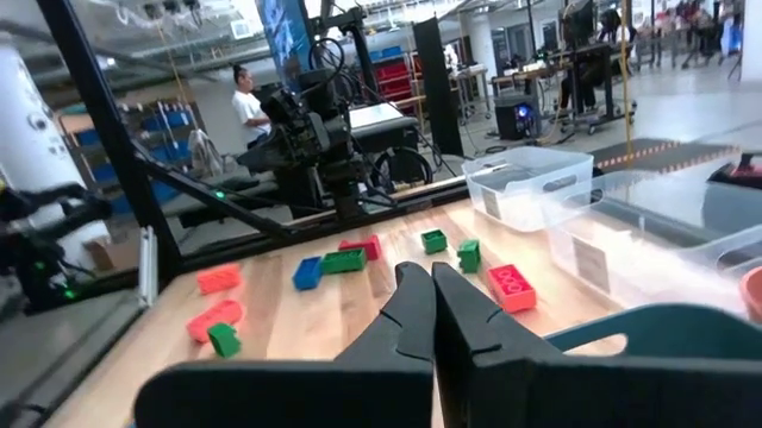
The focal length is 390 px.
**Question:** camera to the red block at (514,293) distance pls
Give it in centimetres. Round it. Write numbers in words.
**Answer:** Forty centimetres.

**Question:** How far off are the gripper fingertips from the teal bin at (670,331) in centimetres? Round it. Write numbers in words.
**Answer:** Twenty-two centimetres.

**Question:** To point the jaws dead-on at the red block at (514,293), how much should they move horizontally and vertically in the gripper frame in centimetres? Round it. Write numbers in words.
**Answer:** Twelve centimetres to the right / sixteen centimetres down.

